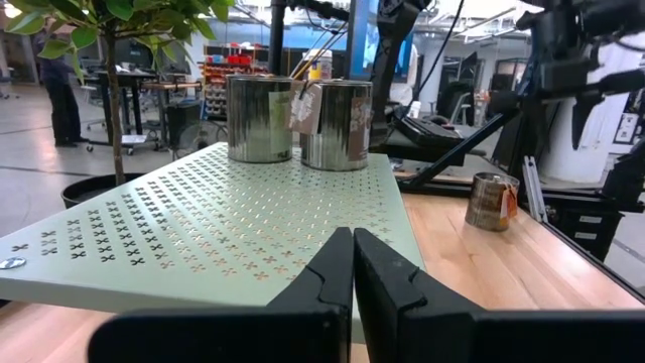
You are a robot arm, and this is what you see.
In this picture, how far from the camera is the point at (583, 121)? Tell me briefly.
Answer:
Looking through the camera, the point at (583, 121) is about 48.2 cm away.
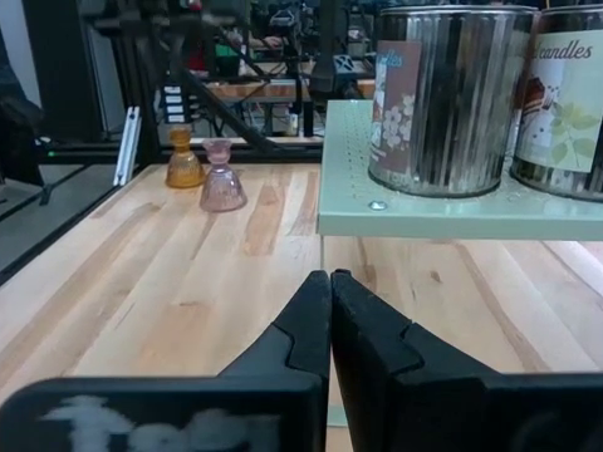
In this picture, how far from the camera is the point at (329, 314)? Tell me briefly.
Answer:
Looking through the camera, the point at (329, 314) is about 8.1 cm away.
